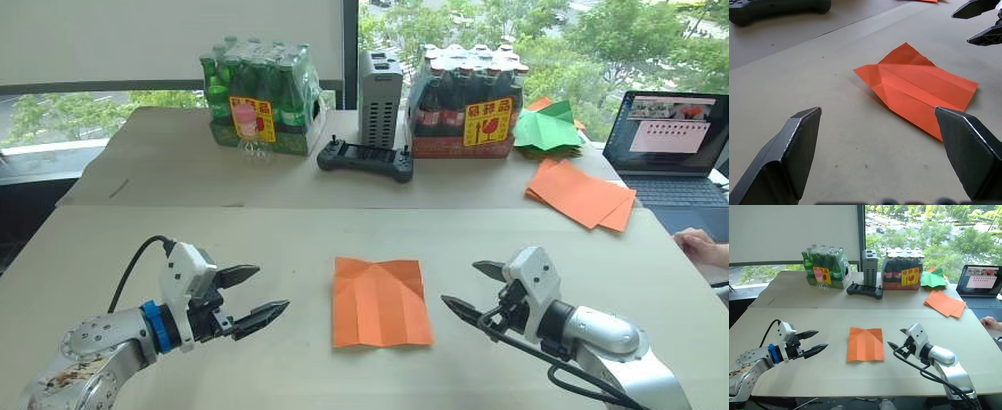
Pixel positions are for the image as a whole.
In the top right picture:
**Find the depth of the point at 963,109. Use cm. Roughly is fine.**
22

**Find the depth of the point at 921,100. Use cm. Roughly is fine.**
22

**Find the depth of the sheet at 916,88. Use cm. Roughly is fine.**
24

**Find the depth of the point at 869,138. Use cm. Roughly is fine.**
18

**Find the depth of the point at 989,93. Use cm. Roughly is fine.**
24

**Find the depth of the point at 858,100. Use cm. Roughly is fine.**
22

